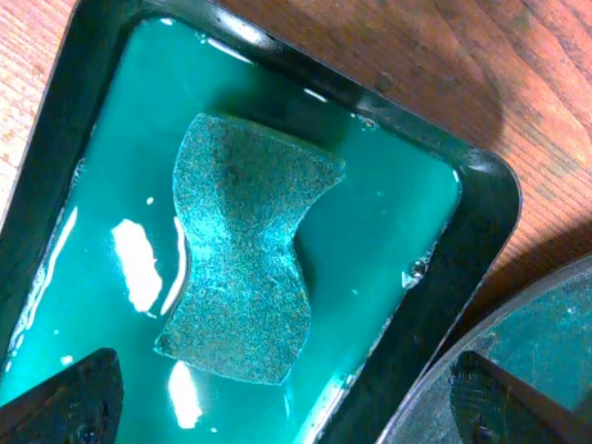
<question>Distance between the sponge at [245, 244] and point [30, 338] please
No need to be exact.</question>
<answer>0.13m</answer>
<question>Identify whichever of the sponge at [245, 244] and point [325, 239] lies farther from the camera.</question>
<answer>point [325, 239]</answer>
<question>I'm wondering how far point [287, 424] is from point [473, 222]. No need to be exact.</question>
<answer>0.15m</answer>
